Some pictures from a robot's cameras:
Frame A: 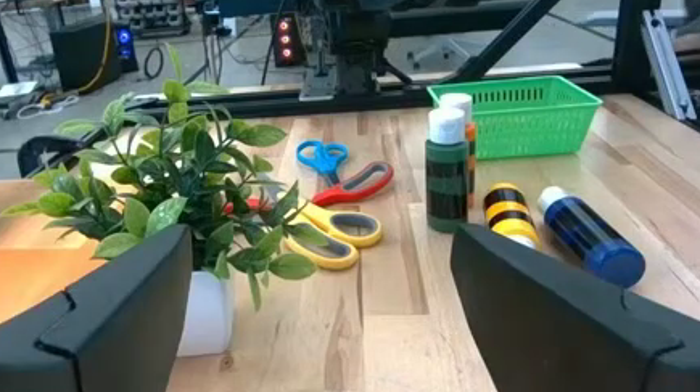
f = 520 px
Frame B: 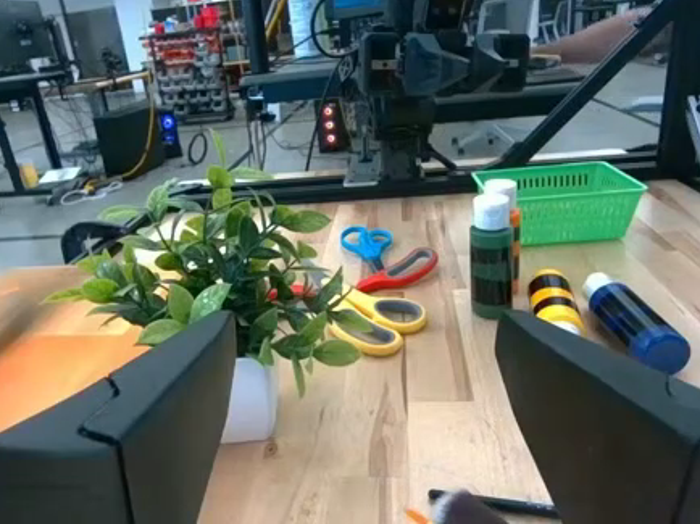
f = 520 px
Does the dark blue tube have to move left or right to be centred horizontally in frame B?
left

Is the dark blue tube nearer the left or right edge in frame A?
right

